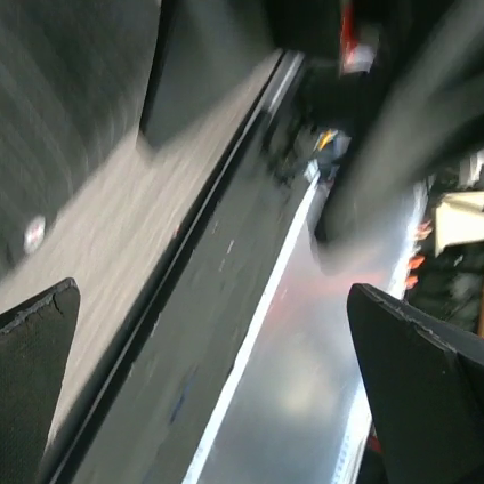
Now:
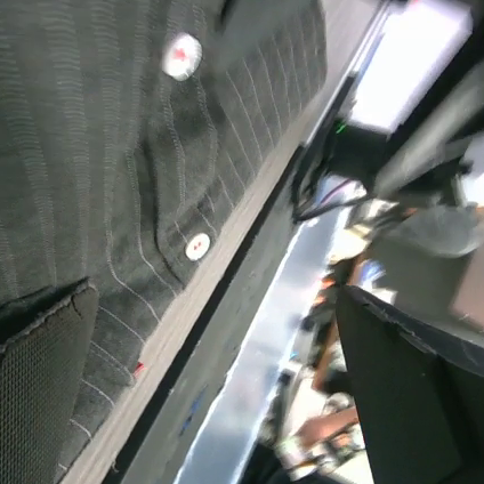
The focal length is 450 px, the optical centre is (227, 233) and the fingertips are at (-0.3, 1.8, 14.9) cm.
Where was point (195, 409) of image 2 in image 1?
[187, 391]
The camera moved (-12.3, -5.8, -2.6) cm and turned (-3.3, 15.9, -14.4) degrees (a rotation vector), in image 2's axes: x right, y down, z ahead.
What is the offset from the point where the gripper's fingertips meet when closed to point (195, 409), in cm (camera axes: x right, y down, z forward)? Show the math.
Match in image 1: (187, 391)
Lens distortion: small
With the camera's turn undone = (187, 391) rotated by (3.3, -15.9, 14.4) degrees = (19, 342)
Parallax in x = 19 − 195 = -176 px
Pixels from centre = 19 − 227 = -208 px
Depth = (focal length × move right − pixels from centre × move ahead) / parallax = (450 × (-12.3) − (-208) × (-2.6)) / (-176) = (-5535 − 540.8) / (-176) = -6075.8 / (-176) = 34.5 cm
Right of the camera = (x − centre x) × depth / focal length = (195 − 227) × 34.5 / 450 = -2.5 cm
Down from the camera = (y − centre y) × depth / focal length = (409 − 233) × 34.5 / 450 = 13.5 cm
Offset = (right, down, depth) − fingertips = (-2.5, 13.5, 34.5) − (-0.3, 1.8, 14.9) = (-2.2, 11.7, 19.6) cm
Would the fingertips close on that exact spot? no
